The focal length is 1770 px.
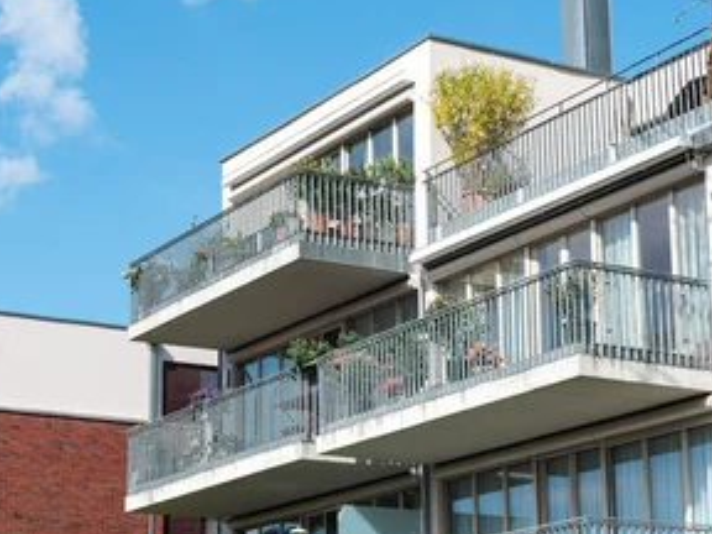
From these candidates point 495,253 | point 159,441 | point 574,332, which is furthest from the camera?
point 159,441

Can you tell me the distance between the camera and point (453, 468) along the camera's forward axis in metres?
23.0

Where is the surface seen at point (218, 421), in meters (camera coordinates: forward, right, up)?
(25.94, -2.02, -2.27)

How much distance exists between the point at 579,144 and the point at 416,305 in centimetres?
390

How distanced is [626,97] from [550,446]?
4.27m

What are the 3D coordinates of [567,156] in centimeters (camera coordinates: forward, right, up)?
(2202, 263, 137)

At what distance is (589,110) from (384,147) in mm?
5068

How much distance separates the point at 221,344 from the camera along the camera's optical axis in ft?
95.0

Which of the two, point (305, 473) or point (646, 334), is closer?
point (646, 334)

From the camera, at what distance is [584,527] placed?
61.0ft

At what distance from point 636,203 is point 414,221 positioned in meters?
4.59

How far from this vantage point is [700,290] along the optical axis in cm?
1929

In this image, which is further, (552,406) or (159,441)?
(159,441)

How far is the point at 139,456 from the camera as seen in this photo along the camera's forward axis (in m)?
27.8

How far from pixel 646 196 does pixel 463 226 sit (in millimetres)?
3346

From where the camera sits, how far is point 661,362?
18.9 meters

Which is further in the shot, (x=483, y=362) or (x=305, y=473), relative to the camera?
(x=305, y=473)

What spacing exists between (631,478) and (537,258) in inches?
129

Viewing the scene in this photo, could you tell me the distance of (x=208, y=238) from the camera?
1051 inches

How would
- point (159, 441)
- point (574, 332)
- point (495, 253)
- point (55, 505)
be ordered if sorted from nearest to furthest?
point (574, 332) < point (495, 253) < point (159, 441) < point (55, 505)

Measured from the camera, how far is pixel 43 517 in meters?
36.5

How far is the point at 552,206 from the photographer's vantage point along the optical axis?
2126 centimetres

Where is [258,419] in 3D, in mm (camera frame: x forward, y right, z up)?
(24827, -1376, -2141)
